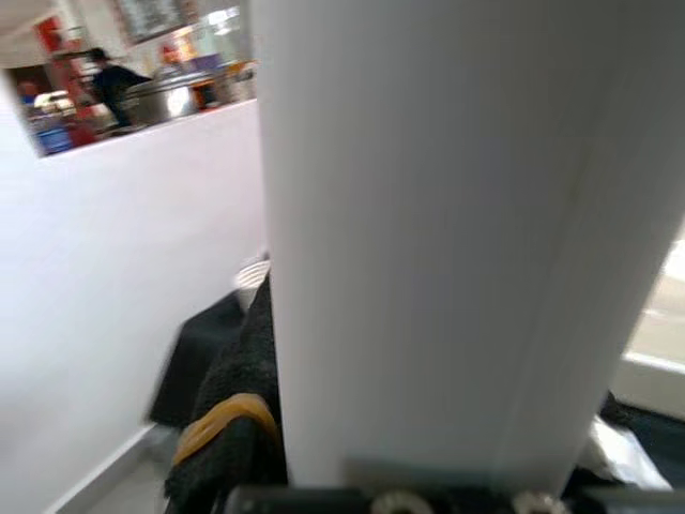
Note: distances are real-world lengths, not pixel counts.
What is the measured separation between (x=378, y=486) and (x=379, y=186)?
0.156ft

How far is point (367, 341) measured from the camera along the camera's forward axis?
0.179 ft

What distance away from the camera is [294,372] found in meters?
0.064

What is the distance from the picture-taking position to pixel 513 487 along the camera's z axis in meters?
0.065

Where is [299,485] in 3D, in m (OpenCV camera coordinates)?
(-0.008, 0.039, 0.073)

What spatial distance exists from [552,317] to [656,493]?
0.031m

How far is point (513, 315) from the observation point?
5.0cm

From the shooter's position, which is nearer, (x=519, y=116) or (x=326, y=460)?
(x=519, y=116)

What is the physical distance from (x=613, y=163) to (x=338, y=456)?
5.4 centimetres

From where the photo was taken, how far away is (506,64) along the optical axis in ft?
0.129

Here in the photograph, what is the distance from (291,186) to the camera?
0.052m

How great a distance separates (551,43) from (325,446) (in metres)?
0.060

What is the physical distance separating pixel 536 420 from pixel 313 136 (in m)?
0.048

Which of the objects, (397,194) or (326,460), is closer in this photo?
(397,194)

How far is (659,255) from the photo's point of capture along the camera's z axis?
0.170 feet

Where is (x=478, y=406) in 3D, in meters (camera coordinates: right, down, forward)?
(0.018, 0.020, 0.057)

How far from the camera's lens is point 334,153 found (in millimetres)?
46

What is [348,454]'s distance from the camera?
0.065 meters

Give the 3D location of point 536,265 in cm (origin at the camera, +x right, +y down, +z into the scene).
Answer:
(2.1, 0.1, 4.7)

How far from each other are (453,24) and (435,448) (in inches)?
2.10
